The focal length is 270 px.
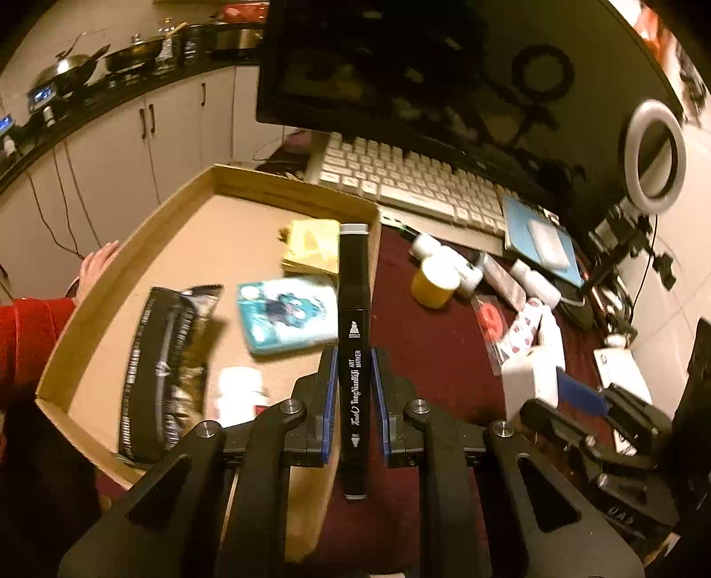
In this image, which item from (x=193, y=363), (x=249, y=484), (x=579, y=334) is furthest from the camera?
(x=579, y=334)

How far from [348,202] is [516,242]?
0.243 metres

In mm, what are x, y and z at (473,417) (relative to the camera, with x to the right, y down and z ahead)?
(100, 105, 195)

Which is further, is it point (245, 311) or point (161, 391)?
point (245, 311)

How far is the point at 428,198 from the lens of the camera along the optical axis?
0.337 m

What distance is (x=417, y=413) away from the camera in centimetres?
7.6

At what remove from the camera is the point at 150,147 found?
2.465 feet

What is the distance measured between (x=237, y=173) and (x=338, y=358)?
0.254 metres

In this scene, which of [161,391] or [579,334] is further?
[579,334]

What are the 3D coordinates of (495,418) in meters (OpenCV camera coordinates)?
(0.125, 0.111, 0.197)

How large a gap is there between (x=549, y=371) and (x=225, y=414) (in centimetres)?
19.4

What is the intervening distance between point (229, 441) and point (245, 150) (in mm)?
1823

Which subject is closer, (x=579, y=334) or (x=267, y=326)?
(x=267, y=326)

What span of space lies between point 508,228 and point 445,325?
0.207m

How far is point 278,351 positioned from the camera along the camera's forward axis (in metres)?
0.180

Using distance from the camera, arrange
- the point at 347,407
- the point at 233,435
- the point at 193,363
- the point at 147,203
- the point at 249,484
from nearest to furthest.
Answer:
the point at 249,484, the point at 233,435, the point at 347,407, the point at 193,363, the point at 147,203

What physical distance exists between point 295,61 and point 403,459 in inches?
16.28

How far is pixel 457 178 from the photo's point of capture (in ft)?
1.246

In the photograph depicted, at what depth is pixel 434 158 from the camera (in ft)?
1.267

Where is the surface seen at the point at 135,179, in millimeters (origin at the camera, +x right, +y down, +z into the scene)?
(-835, -429, 738)

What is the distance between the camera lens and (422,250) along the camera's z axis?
277mm

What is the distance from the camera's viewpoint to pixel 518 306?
0.286m

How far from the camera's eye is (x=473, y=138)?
34.4cm
